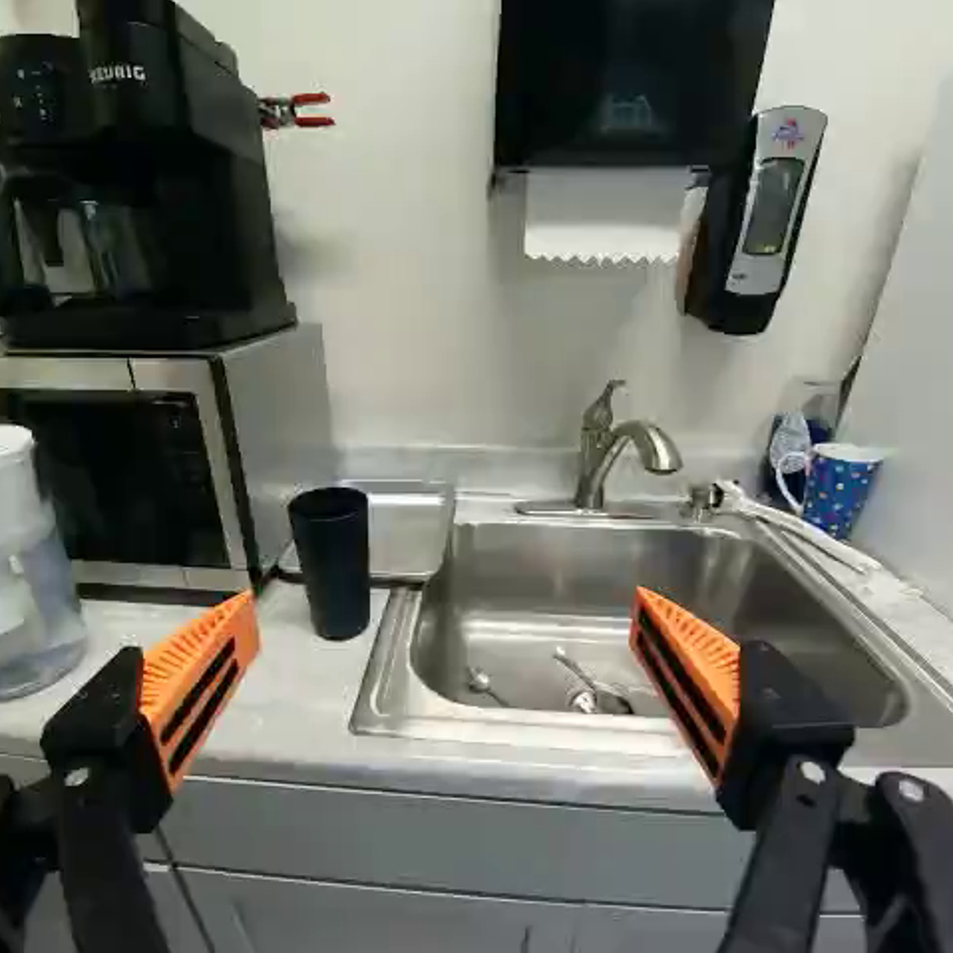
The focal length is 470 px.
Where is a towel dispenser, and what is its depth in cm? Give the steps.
Pixel: (631, 88)
Opposite edges: (498, 83), (757, 83)
Size in the image = 757 - 498 = 259 px
Actual size: about 28.9 cm
Depth = focal length * actual size / size in the image = 470 * 28.9 / 259 = 52.4 cm
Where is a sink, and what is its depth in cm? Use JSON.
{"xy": [522, 597], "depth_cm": 86.8}
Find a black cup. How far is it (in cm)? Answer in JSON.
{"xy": [329, 564], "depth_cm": 53.2}
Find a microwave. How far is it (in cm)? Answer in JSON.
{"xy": [253, 424], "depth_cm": 58.1}
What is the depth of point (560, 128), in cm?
53.8
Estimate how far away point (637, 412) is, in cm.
89.2
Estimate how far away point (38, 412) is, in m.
0.53
